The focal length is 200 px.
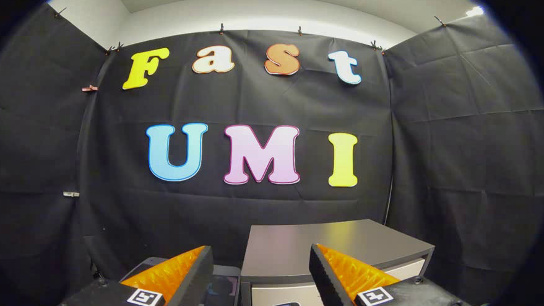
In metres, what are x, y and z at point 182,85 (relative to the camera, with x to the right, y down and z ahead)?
(-0.457, -0.415, 0.934)

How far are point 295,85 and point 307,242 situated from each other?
87.5 centimetres

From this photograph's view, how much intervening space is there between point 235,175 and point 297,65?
2.475ft

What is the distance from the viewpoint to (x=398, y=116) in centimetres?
97.8

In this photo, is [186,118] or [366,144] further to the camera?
[366,144]

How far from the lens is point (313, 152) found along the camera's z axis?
0.97m

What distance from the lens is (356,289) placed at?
7.4 centimetres

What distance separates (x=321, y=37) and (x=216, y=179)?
1.17 metres

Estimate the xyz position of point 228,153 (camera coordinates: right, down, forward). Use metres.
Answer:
(-0.199, 0.000, 0.920)

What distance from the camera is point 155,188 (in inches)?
33.22

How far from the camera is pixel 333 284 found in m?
0.08

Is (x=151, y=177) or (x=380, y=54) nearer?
(x=151, y=177)

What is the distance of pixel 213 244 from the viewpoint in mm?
842

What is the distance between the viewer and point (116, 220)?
0.79 m

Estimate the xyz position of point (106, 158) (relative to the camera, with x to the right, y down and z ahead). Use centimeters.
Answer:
(-88.9, 1.4, 82.3)

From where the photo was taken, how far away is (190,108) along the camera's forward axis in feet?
3.03

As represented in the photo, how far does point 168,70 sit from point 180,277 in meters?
1.17

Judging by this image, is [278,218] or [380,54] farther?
[380,54]

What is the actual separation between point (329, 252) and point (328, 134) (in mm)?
916

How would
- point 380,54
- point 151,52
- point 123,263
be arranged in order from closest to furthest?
1. point 123,263
2. point 151,52
3. point 380,54

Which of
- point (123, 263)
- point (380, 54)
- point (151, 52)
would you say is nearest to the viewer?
point (123, 263)

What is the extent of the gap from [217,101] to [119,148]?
59.5 centimetres

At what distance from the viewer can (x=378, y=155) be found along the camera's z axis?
991mm
